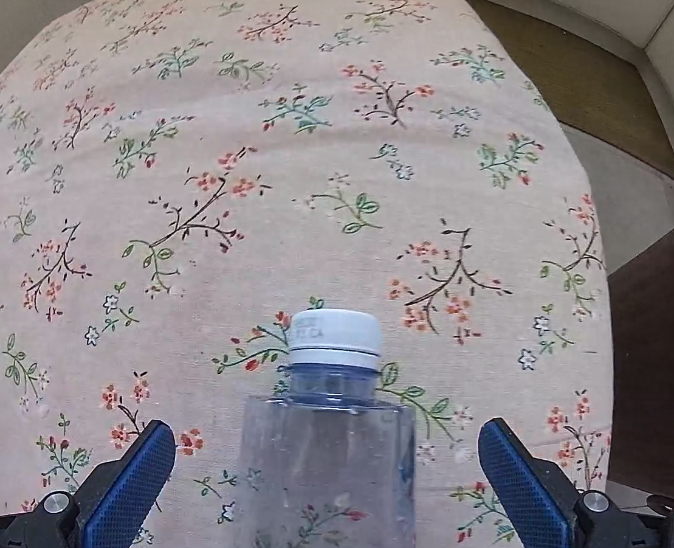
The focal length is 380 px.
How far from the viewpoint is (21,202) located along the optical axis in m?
0.180

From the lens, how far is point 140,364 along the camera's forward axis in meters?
0.148

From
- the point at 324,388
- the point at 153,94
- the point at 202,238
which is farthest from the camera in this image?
the point at 153,94

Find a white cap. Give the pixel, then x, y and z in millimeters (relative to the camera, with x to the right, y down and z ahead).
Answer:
(337,337), at (0, 19, 114)

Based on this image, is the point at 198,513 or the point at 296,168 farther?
the point at 296,168

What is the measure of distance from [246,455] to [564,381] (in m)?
0.146

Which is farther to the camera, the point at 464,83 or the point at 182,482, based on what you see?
the point at 464,83

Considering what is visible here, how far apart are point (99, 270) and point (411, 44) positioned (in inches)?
9.30

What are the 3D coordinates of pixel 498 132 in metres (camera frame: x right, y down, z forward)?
(0.092, -0.084, 0.193)

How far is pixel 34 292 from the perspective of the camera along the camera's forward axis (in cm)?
15.9

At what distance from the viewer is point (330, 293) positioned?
0.160 meters

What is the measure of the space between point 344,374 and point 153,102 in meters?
0.206

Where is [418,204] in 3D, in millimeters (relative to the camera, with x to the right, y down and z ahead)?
(39, -34, 175)

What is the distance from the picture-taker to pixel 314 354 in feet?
0.368

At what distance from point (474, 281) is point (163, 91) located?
216 millimetres

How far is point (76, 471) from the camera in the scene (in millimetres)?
129

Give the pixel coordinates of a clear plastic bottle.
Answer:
(329,502)

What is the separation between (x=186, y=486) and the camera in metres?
0.130

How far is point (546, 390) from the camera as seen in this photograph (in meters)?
0.146
